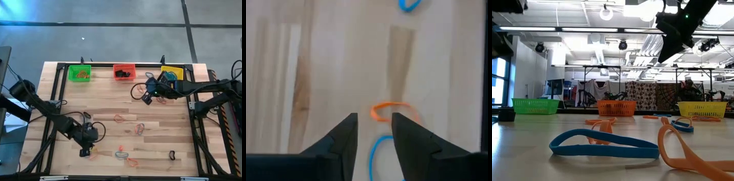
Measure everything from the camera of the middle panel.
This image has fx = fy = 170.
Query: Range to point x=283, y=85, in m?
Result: 0.156 meters
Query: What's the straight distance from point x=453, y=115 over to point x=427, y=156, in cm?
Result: 16.5 centimeters
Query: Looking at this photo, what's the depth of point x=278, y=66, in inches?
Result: 6.1 inches
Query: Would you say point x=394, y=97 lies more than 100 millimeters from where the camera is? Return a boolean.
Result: true
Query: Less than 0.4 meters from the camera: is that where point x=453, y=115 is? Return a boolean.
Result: true
